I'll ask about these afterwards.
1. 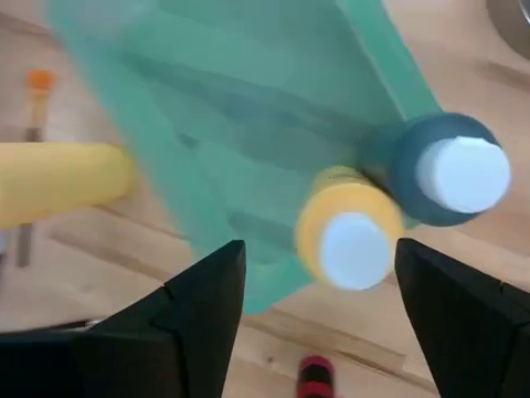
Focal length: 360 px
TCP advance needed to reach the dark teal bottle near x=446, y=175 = 2.6cm.
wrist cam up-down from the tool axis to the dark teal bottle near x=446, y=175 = Up 1.9cm.
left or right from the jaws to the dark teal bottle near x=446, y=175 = Right.
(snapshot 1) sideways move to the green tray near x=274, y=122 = Left 2.8cm.
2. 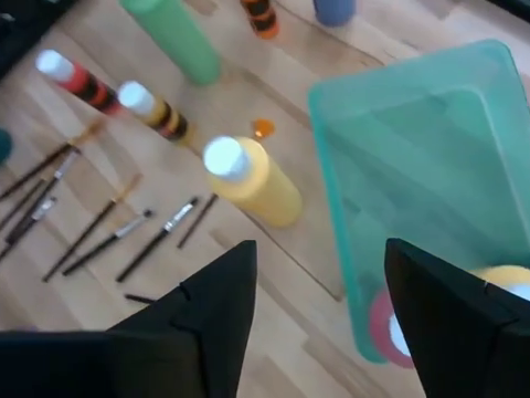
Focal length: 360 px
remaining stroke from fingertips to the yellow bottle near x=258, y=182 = 15.1cm.
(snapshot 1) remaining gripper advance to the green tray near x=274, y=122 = 20.2cm.
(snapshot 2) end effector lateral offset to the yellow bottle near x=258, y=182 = Left 3.7cm.
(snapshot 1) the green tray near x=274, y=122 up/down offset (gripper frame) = Up 1.0cm.
